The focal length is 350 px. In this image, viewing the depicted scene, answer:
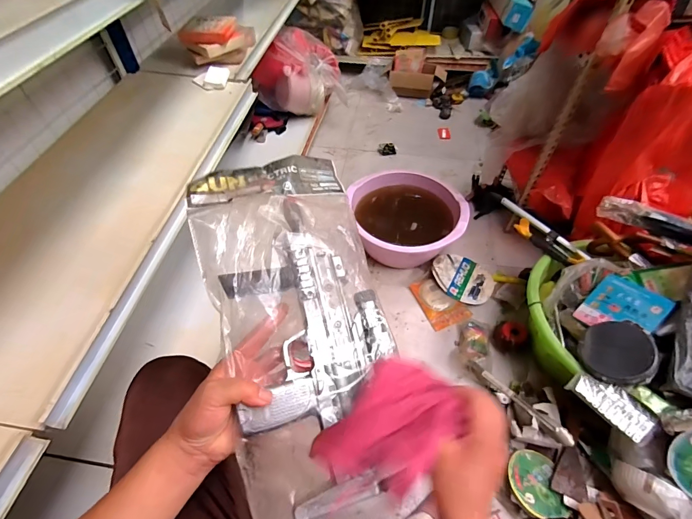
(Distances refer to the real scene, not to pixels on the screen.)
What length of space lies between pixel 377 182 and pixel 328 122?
783 millimetres

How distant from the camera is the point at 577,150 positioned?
98.9cm

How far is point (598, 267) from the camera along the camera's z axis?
858 mm

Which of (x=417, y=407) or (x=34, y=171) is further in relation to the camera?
(x=34, y=171)

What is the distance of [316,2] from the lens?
1.81 metres

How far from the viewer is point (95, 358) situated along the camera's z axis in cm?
51.7

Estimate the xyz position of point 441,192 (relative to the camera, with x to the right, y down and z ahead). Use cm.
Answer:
(32.5, -22.7, 119.1)

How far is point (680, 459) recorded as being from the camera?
663 mm

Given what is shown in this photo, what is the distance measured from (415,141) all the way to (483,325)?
38.74 inches

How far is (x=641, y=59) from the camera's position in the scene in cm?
73.7

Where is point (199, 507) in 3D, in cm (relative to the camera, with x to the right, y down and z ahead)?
(-17.6, 29.7, 41.8)

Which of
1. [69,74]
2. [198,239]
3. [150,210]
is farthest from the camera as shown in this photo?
[69,74]

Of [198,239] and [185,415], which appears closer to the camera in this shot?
[185,415]

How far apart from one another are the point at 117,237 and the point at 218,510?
515 millimetres

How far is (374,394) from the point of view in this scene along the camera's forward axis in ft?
1.06

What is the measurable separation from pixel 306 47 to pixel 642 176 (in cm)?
135.7

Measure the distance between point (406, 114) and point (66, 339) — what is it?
5.599ft

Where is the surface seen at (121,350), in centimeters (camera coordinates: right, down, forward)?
(-53.4, 21.6, 83.1)

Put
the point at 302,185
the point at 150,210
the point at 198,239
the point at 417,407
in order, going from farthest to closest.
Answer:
the point at 150,210
the point at 302,185
the point at 198,239
the point at 417,407

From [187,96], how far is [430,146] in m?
1.07

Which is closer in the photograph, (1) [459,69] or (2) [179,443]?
(2) [179,443]

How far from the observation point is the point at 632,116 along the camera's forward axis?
776mm

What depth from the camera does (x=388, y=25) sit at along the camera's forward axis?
6.423 feet
